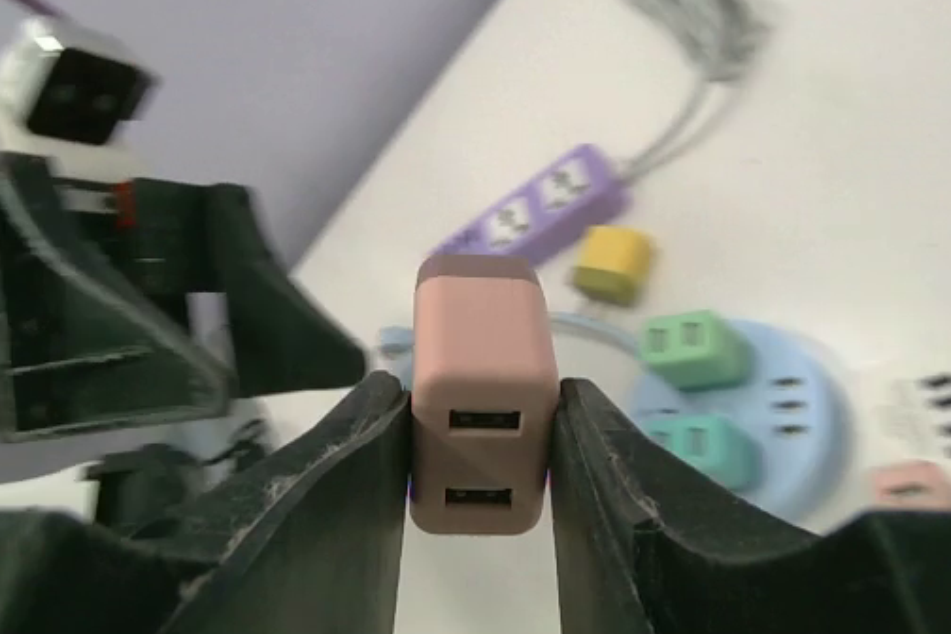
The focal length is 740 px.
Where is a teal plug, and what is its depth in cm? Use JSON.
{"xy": [697, 351], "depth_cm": 34.5}
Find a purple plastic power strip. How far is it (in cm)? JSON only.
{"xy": [580, 191], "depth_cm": 50.1}
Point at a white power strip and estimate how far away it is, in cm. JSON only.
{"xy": [927, 414], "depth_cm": 31.3}
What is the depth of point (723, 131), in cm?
48.2
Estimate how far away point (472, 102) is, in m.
0.678
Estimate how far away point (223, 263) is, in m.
0.328
